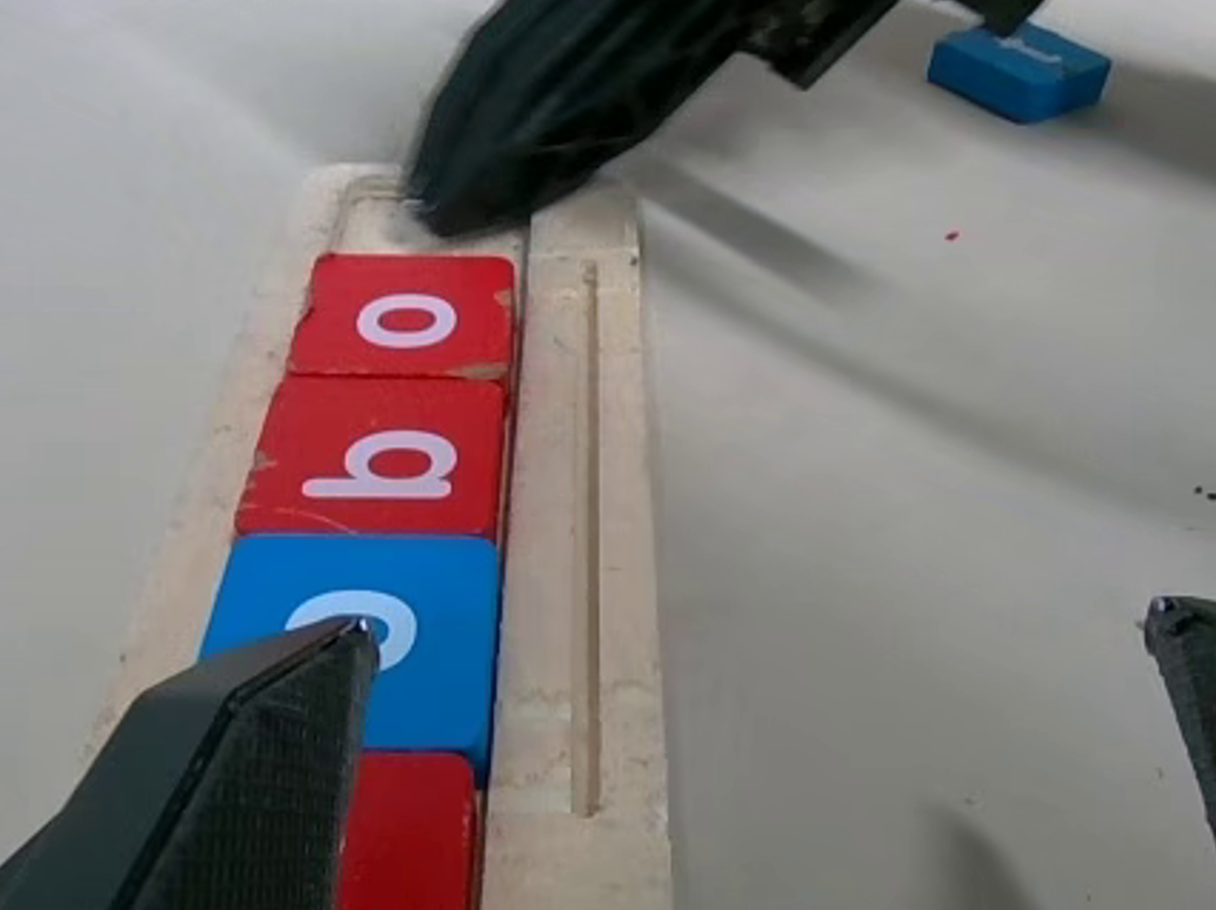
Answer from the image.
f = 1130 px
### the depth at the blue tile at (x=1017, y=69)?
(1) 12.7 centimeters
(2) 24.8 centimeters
2

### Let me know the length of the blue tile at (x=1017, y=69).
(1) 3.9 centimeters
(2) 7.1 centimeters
1

